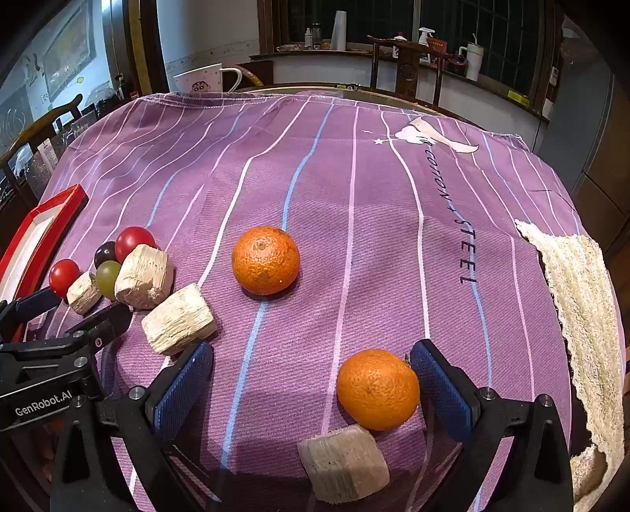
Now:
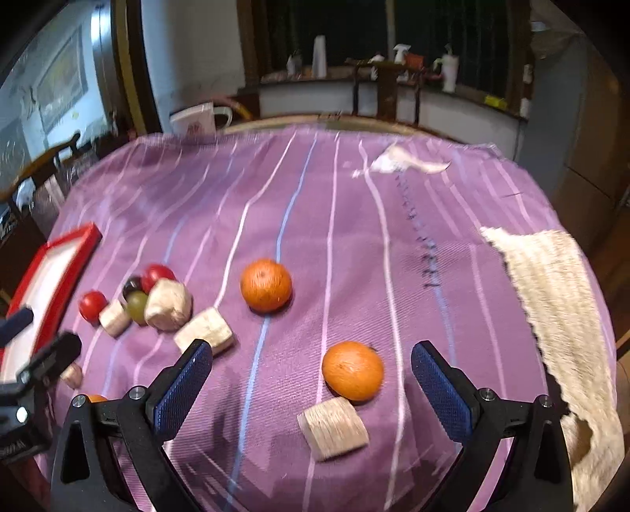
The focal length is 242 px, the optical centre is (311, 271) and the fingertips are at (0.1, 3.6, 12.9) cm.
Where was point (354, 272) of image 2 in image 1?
[380, 253]
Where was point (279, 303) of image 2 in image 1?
[281, 285]
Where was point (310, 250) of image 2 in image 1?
[325, 219]
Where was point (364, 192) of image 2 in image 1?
[389, 161]
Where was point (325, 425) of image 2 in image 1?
[337, 467]
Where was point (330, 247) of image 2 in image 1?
[351, 217]
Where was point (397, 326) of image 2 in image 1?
[429, 329]
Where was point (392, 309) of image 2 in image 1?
[424, 306]
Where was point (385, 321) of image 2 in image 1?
[415, 321]
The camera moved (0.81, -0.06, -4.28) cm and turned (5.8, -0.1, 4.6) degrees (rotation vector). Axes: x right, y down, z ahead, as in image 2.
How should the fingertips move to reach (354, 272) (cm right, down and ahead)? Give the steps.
Match in image 1: (380, 253)
Lens distortion: small
With the camera's turn undone = (380, 253) rotated by (-5.8, 0.1, -4.6) degrees = (380, 272)
Disparity in x = 380 - 354 = 26 px
Pixels from centre = 380 - 311 = 69 px
Depth = (focal length × move right - pixels from centre × move ahead) / disparity = (242 × 0.81 - 69 × (-4.28)) / 26 = (196.02 - (-295.32)) / 26 = 491.34 / 26 = 18.9 cm
Right of the camera = (x - centre x) × depth / focal length = (354 - 311) × 18.9 / 242 = 3.4 cm
Down from the camera = (y - centre y) × depth / focal length = (272 - 271) × 18.9 / 242 = 0.1 cm
From the fingertips = (right, down, depth) - fingertips = (3.4, 0.1, 18.9) - (0.1, 3.6, 12.9) = (3.3, -3.5, 6.0) cm
Is that point where the fingertips would close? no
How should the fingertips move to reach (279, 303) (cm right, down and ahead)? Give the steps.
Match in image 1: (281, 285)
Lens distortion: small
With the camera's turn undone = (281, 285) rotated by (-5.8, 0.1, -4.6) degrees = (283, 312)
Disparity in y = 312 - 303 = 9 px, too small to triangulate
Depth by eye ≈ 16.2 cm
Right of the camera = (x - centre x) × depth / focal length = (279 - 311) × 16.2 / 242 = -2.1 cm
Down from the camera = (y - centre y) × depth / focal length = (303 - 271) × 16.2 / 242 = 2.1 cm
From the fingertips = (right, down, depth) - fingertips = (-2.1, 2.1, 16.2) - (0.1, 3.6, 12.9) = (-2.2, -1.5, 3.3) cm
Is that point where the fingertips would close? no
